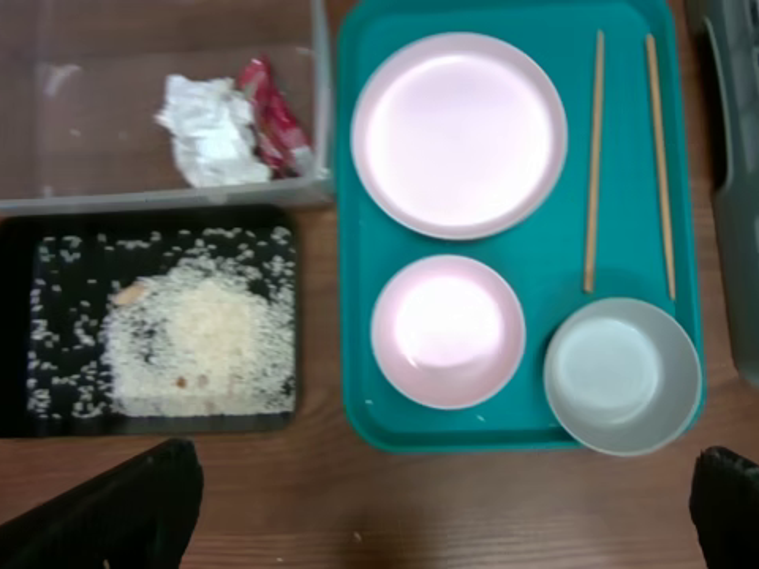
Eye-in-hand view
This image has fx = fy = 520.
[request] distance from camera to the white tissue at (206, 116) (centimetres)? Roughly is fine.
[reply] 43 cm.
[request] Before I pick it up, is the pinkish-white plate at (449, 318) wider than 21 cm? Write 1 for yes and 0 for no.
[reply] 0
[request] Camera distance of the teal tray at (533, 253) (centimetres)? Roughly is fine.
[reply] 45 cm.
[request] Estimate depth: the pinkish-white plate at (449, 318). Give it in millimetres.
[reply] 443 mm.
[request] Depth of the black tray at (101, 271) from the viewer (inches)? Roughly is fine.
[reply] 18 in.
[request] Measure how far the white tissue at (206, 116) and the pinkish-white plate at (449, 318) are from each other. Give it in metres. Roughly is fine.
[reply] 0.27 m.
